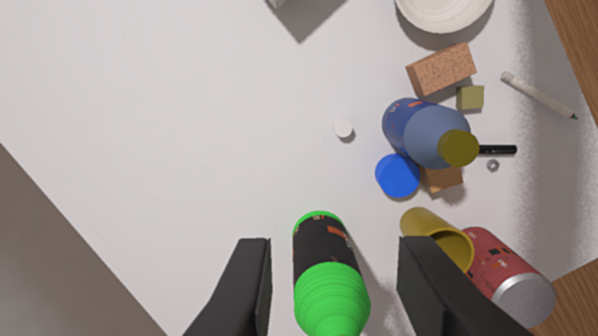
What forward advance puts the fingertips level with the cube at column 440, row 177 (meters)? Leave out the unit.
0.314
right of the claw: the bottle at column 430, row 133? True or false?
true
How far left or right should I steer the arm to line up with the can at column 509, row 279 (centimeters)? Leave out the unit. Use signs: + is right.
19.9
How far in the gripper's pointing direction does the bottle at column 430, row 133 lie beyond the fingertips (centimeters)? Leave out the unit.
22.6
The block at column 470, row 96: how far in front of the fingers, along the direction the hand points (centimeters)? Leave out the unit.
33.6
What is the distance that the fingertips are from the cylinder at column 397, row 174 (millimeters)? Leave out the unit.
346
